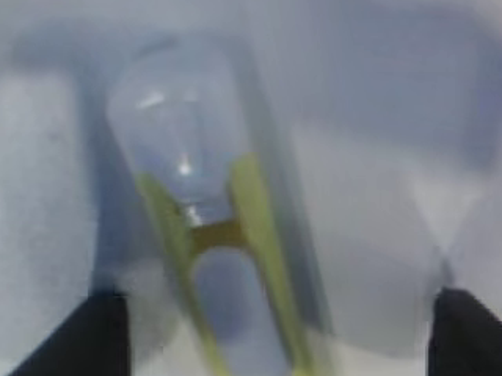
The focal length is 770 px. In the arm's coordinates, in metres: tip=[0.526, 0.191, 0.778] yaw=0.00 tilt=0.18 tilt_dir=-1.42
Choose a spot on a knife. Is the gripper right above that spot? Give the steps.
Knife: at (234, 329)
Going straight down, the gripper lands at: (279, 347)
Offset right in the picture ≈ -0.007 m
Offset up in the picture ≈ 0.011 m
Picture right, in the arm's axes = (cos(yaw), sin(yaw)) = (cos(0.00), sin(0.00)) = (1.000, 0.000)
Picture up, in the arm's axes = (-sin(yaw), cos(yaw)) = (0.000, 1.000)
Move = offset right × picture right + offset up × picture up = -0.007 × (1.000, 0.000) + 0.011 × (0.000, 1.000) = (-0.007, 0.011) m
Target = tip + move = (0.526, 0.191) + (-0.007, 0.011) = (0.519, 0.202) m
Distance to move = √((-0.007)² + 0.011²) = 0.013 m
Lined up (within 0.02 m)? 0.013 < 0.02, so yes
